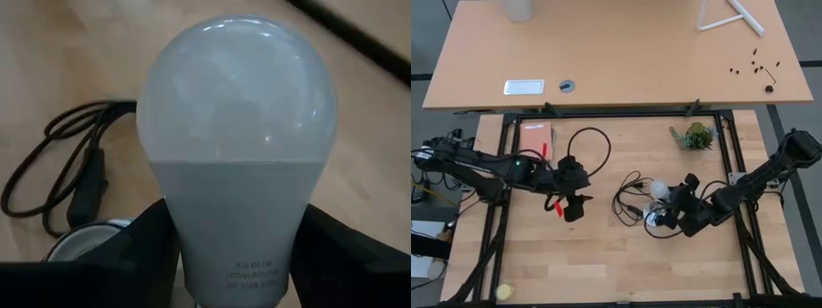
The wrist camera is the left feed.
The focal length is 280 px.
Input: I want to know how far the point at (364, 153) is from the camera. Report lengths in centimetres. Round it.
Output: Depth: 28 centimetres.
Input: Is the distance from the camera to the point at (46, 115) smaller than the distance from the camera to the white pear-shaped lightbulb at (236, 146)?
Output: nope
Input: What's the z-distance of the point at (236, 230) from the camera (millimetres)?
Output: About 72 millimetres from the camera.
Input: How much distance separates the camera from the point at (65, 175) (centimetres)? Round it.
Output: 21 centimetres from the camera.
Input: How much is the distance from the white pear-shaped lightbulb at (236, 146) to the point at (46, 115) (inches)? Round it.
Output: Somewhere around 9 inches.
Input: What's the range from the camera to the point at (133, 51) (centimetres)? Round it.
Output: I'd estimate 32 centimetres.
